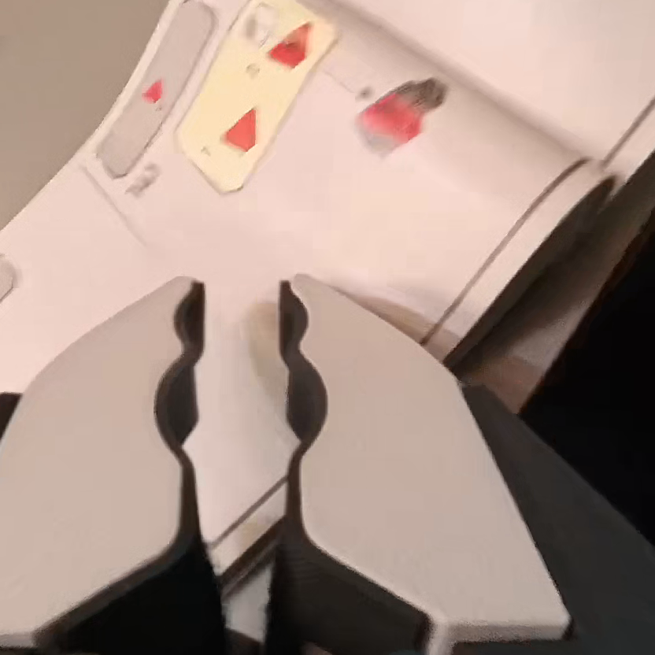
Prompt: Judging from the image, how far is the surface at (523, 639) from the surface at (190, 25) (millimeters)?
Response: 167

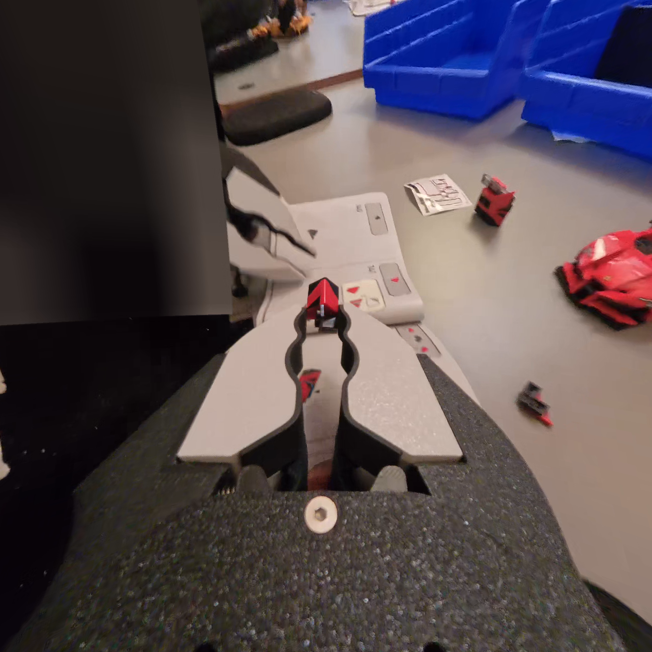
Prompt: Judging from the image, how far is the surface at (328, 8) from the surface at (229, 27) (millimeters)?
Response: 637

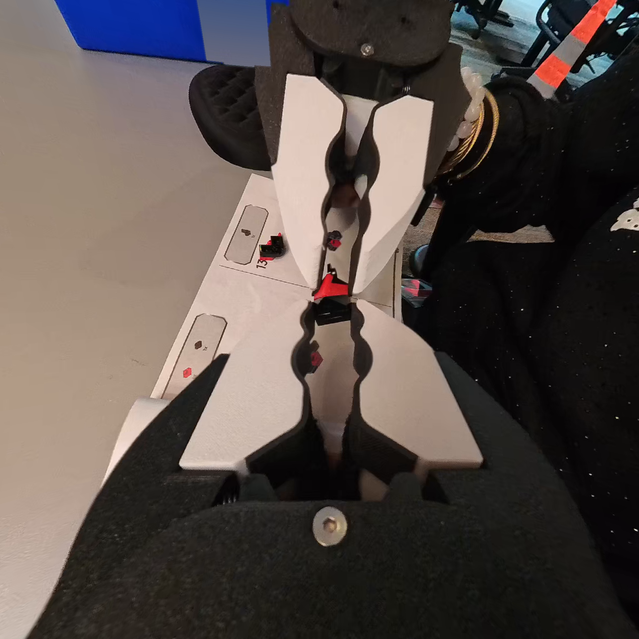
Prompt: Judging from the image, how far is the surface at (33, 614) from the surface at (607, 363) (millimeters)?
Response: 283

